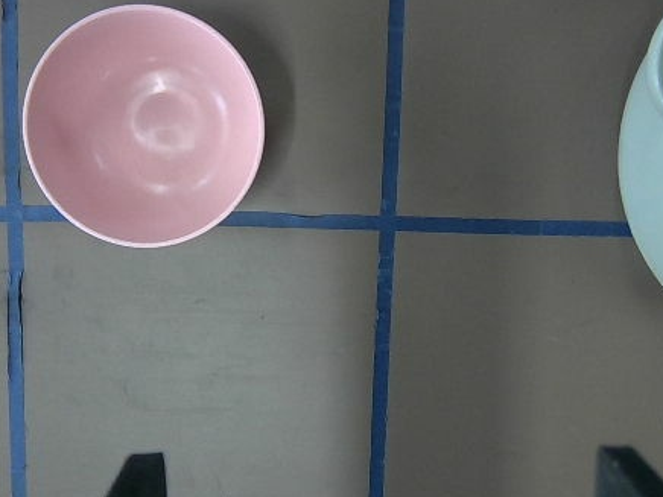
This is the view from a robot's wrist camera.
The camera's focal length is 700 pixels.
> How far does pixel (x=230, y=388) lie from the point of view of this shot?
About 465 millimeters
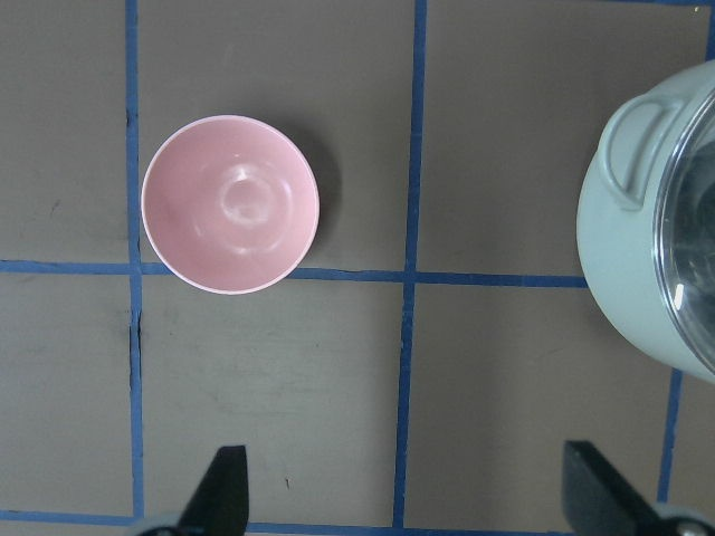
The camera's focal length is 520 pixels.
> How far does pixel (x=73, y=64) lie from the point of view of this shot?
About 431 millimeters
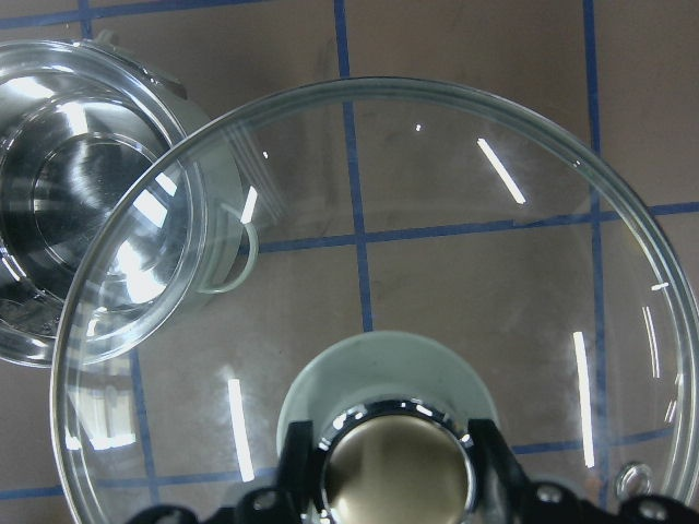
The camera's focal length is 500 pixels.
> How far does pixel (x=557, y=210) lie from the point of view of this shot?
About 488 millimeters
